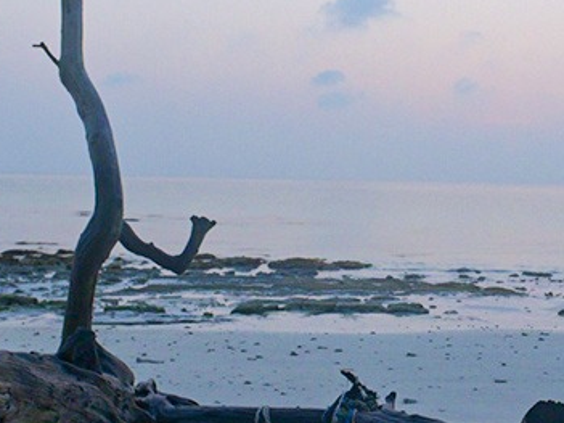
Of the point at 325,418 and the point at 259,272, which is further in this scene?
the point at 259,272

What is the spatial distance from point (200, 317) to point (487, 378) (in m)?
7.61

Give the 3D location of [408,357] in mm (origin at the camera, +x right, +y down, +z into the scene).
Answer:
(1437, 1651, 12763)

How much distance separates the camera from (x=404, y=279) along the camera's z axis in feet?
88.0

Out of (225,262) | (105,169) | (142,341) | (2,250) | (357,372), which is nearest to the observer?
(105,169)

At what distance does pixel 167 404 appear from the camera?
290 inches

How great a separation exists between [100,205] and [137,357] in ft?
15.5

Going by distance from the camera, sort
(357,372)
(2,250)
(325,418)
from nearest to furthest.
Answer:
1. (325,418)
2. (357,372)
3. (2,250)

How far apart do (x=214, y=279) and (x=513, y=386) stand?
15.7 metres

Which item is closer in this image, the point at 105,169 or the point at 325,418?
the point at 325,418

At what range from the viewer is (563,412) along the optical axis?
5.14 metres

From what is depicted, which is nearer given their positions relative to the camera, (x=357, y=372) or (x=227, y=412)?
(x=227, y=412)

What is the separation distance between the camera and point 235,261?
3196 centimetres

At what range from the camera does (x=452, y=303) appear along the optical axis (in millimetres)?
20954

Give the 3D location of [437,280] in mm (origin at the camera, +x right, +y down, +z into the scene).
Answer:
(3719, 1646, 26834)

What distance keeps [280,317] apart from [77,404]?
11520mm

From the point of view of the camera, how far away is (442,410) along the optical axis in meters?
9.24

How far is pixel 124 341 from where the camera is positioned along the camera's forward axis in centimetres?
1424

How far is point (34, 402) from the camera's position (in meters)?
6.16

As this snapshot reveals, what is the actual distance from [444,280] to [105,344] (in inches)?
568

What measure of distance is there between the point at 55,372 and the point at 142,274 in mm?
20725

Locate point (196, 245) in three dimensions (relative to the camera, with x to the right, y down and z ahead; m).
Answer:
(-0.64, 0.25, 8.54)

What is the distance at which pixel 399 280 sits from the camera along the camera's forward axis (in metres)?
25.8
